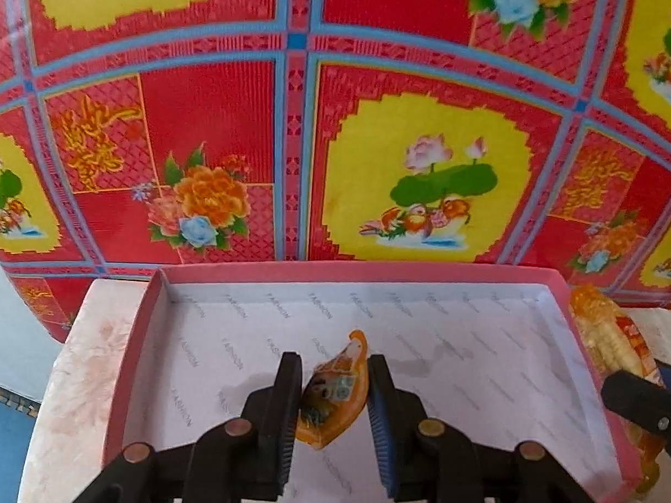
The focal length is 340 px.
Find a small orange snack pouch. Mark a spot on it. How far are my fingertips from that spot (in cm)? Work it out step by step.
Where the fingertips would meet: at (329, 363), depth: about 13.1 cm
Small orange snack pouch: at (336, 393), depth: about 10.7 cm
Forward = object depth - fingertip depth = 10.7 - 13.1 = -2.4 cm
Right of the fingertips: about 0.2 cm
Down from the fingertips: about 0.4 cm
Distance = sqrt(forward^2 + right^2 + down^2) = sqrt((-2.4)^2 + 0.2^2 + 0.4^2) = 2.4 cm
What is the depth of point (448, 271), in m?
0.21
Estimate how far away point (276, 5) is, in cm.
10.2
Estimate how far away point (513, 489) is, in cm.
5.9
